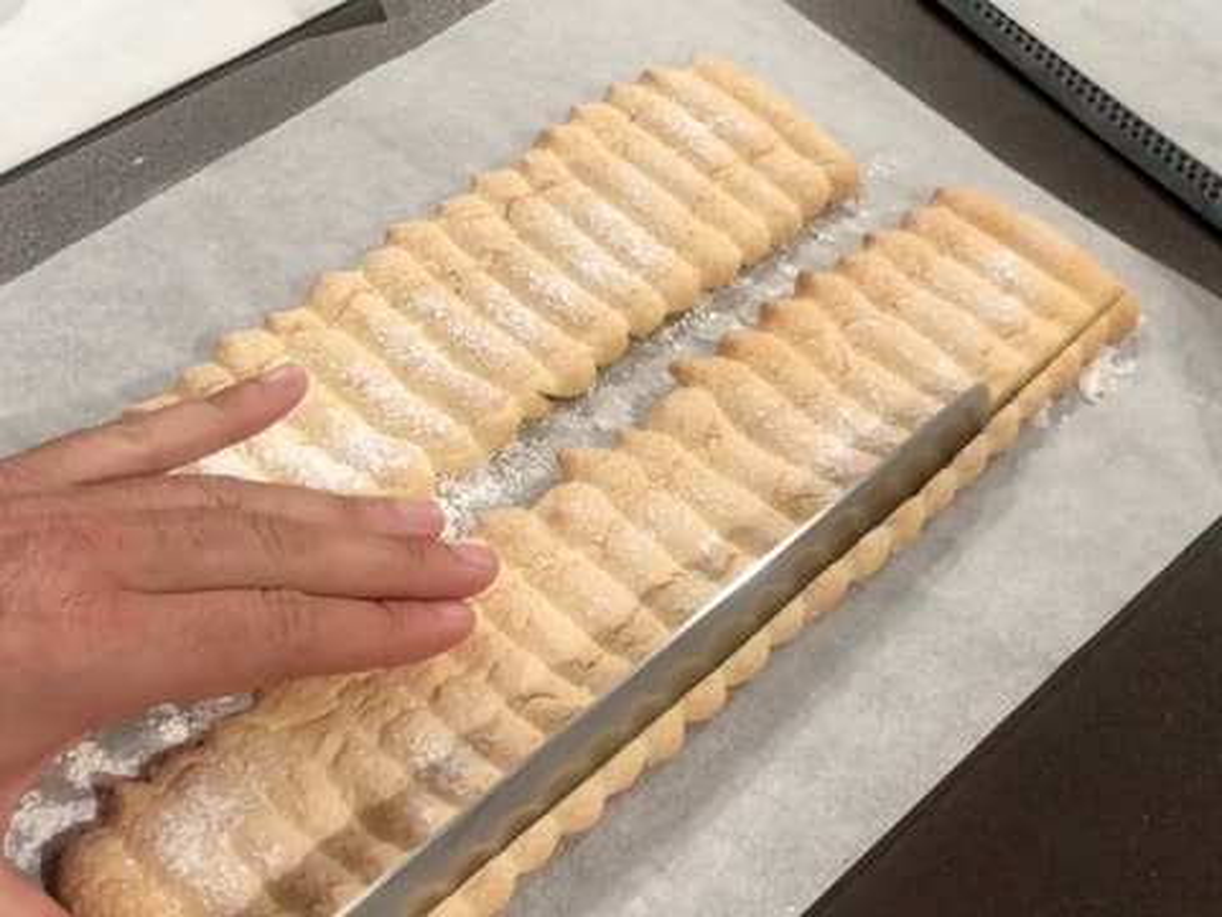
**Straight-line distance, the individual ladyfinger biscuit near (426, 368) to the point at (673, 80)? A rough figure will do.**
around 5 inches

**The individual ladyfinger biscuit near (426, 368) is how far from the camera? A rough figure will do.**
around 24 inches

**Estimate the distance from the camera to the point at (673, 80). A rough figure will do.**
around 26 inches

**Is the point at (100, 681) nearer to the camera than the point at (227, 215), or the other way round?**
the point at (100, 681)

**Distance between the point at (100, 681) and the point at (227, 215) please
A rough figure will do.**
around 7 inches

